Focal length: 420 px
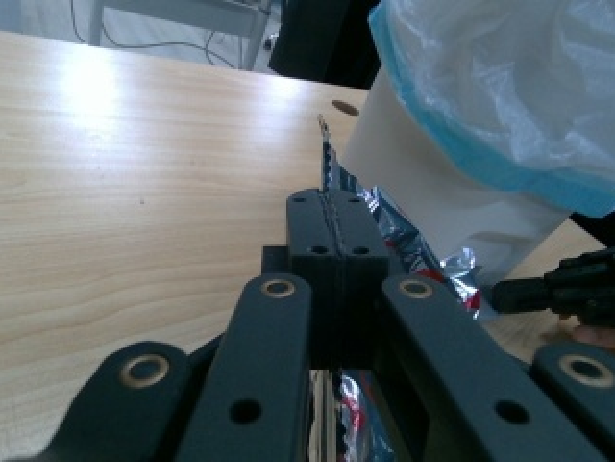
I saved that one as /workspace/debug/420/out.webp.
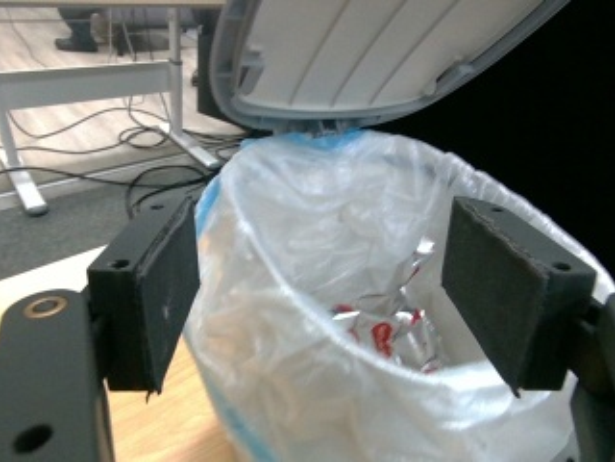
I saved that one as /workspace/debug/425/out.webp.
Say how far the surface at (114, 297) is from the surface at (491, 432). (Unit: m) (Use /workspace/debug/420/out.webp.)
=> About 0.236 m.
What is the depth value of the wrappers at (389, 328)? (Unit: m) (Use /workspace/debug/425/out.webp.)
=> About 0.309 m.
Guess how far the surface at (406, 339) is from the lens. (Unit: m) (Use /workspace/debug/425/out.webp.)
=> About 0.312 m.
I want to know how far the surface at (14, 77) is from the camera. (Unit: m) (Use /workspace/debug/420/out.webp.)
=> About 0.372 m.
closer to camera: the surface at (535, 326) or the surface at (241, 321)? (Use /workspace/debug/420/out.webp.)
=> The surface at (241, 321).
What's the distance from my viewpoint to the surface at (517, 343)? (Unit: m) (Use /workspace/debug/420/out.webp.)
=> About 0.354 m.
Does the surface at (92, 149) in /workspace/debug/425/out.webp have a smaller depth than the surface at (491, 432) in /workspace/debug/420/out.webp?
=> No.
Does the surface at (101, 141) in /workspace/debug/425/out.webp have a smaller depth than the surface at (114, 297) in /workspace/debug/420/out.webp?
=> No.
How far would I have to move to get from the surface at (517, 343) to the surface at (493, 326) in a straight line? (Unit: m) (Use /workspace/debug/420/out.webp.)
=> About 0.024 m.
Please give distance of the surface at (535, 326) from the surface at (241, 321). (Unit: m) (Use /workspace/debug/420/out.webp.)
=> About 0.390 m.
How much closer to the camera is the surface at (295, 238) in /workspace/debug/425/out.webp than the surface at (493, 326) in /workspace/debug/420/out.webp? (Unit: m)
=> 0.066 m.
